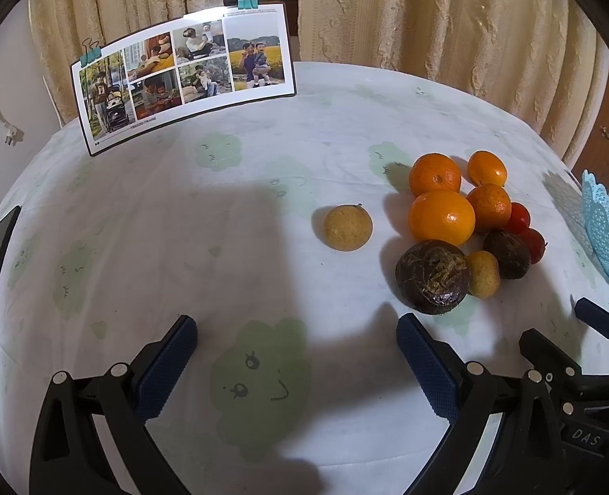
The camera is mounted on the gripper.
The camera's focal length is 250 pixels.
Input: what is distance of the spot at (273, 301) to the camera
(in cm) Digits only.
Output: 12.2
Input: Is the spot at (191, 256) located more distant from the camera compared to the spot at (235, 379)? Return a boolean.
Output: true
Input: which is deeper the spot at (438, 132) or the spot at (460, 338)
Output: spot at (438, 132)
